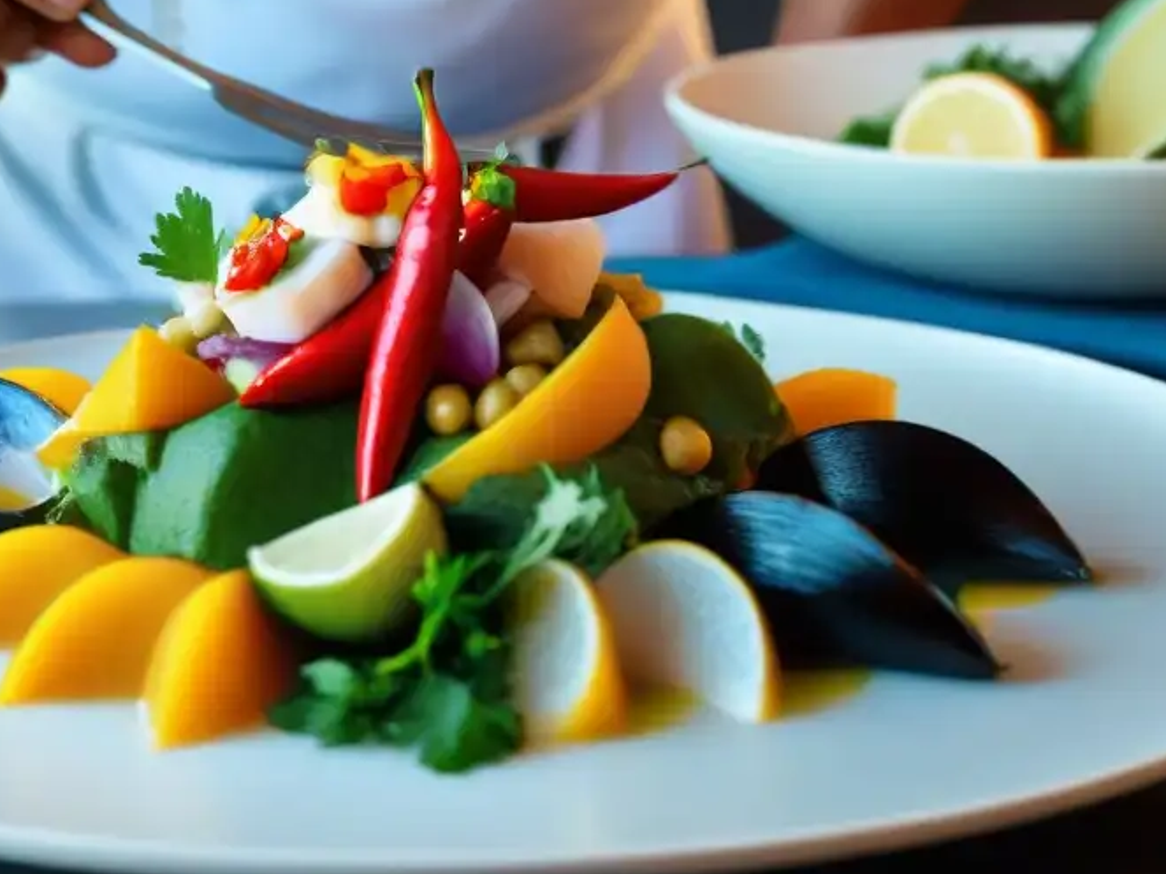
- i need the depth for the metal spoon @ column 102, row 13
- 91.4 cm
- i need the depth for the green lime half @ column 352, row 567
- 60.9 cm
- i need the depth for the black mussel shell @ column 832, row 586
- 60.3 cm
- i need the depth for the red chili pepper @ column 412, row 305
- 65.8 cm
